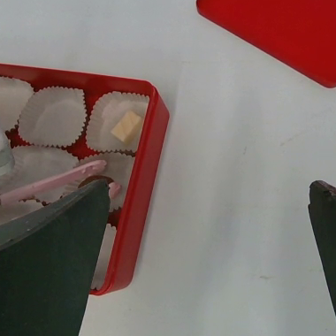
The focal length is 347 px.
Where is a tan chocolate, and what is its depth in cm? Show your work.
Location: (127, 125)
Endpoints: (118, 138), (138, 115)
Size in pixels = sqrt((138 - 118)^2 + (138 - 115)^2) = 30 px
Physical size: about 3.3 cm
Depth = focal length * physical size / size in pixels = 347 * 3.3 / 30 = 38.2 cm
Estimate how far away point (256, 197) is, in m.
0.351
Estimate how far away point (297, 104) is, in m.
0.376
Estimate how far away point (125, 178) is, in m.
0.362
